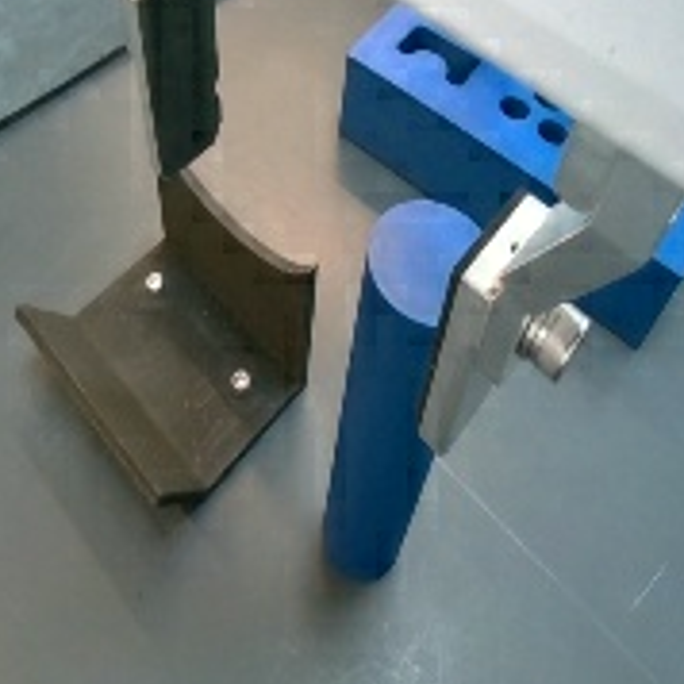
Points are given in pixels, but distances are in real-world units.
Query: So how far is the spot at x=228, y=320 from the spot at x=147, y=5?
Result: approx. 22.1 cm
Query: Does the photo show a slender dark-blue cylinder peg?
Result: yes
Query: Could you estimate how far the spot at x=224, y=501 is from the camera?
Result: approx. 30.6 cm
Query: Locate any fixture with one point. Not visible? Then just say "unknown".
Result: x=178, y=355
